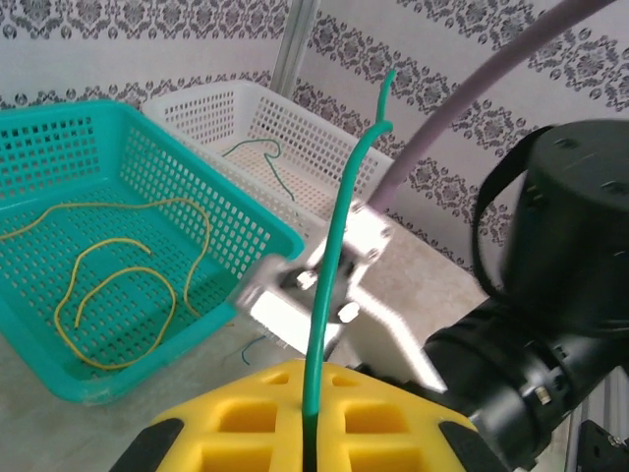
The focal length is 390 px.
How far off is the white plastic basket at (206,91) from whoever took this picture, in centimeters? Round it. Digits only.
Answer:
62
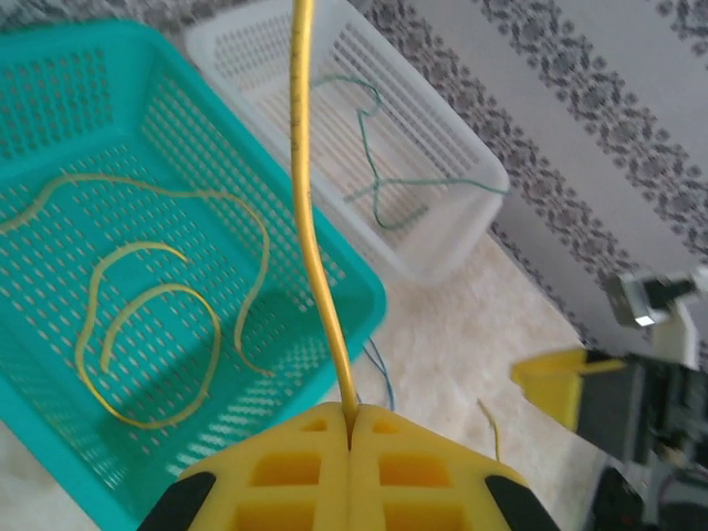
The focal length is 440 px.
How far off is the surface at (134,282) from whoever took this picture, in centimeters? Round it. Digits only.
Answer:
39
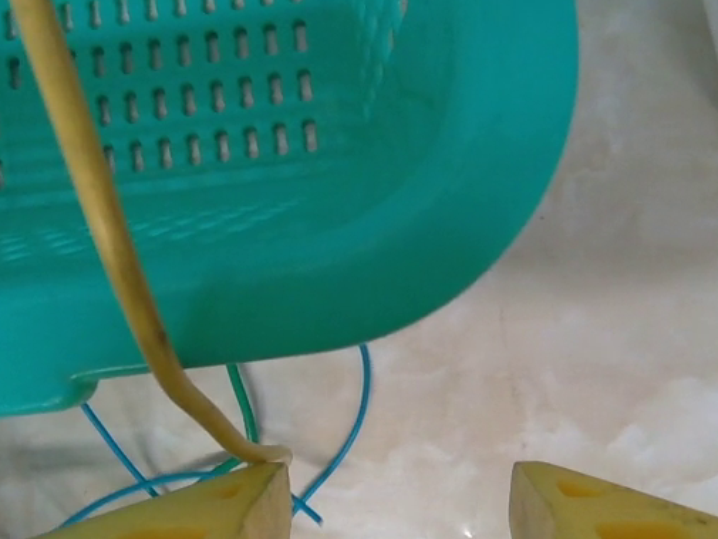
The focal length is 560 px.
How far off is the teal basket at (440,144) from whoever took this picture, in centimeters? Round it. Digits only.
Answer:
6
